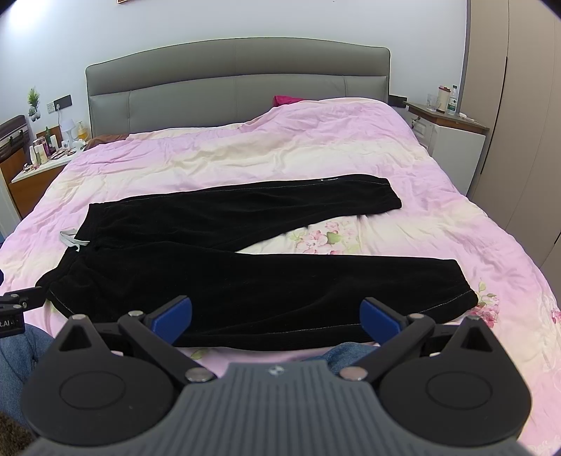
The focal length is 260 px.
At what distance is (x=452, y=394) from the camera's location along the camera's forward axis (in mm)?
43

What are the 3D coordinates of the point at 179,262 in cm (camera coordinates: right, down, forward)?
(-20.6, 5.3, 51.5)

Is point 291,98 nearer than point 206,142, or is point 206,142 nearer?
point 206,142

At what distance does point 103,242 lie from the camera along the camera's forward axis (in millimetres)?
556

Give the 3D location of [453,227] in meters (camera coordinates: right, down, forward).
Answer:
(0.491, -0.027, 0.624)

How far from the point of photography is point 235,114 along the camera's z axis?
4.379 ft

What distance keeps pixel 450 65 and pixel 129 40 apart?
2341mm

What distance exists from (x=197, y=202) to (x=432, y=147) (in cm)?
150.6

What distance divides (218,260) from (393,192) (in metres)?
0.561

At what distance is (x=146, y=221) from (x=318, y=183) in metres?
0.512

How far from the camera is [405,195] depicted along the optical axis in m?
0.770

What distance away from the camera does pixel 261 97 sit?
1.324 m

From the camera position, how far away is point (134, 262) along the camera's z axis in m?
0.501

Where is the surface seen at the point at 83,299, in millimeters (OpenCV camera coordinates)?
(-390, 125, 409)

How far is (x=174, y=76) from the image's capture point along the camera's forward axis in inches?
48.57

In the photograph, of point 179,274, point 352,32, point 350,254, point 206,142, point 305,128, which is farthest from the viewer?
point 352,32

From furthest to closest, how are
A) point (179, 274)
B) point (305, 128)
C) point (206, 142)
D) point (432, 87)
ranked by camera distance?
1. point (432, 87)
2. point (305, 128)
3. point (206, 142)
4. point (179, 274)

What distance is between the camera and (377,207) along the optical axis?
0.704 meters

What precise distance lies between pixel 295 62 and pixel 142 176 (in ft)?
3.569

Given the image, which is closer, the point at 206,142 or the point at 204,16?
the point at 206,142

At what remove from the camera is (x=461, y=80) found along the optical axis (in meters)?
1.522

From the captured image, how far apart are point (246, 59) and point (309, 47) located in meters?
0.381

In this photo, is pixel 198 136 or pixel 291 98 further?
pixel 291 98
